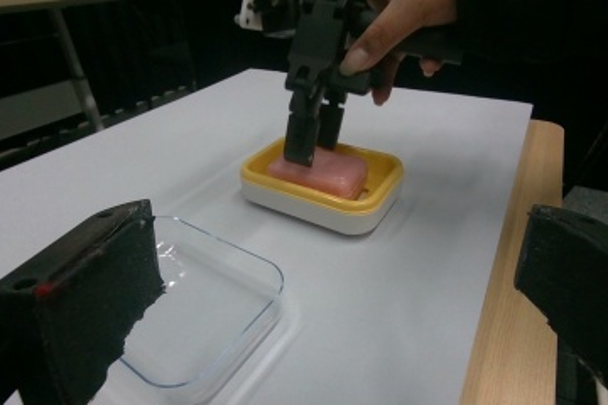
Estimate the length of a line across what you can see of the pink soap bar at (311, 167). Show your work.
Physical size ≈ 7.7 cm
Opposite edges: (276, 159), (363, 180)
Size in the image = sqrt((363 - 276)^2 + (180 - 159)^2) = 89 px
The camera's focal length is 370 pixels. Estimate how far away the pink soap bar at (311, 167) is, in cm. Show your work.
Depth = focal length * physical size / size in the image = 370 * 7.7 / 89 = 32.0 cm
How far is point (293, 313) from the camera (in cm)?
23.7
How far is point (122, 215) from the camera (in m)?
0.079
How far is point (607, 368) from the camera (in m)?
0.068
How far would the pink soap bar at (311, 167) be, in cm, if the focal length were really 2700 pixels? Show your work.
Depth = focal length * physical size / size in the image = 2700 * 7.7 / 89 = 233.6 cm
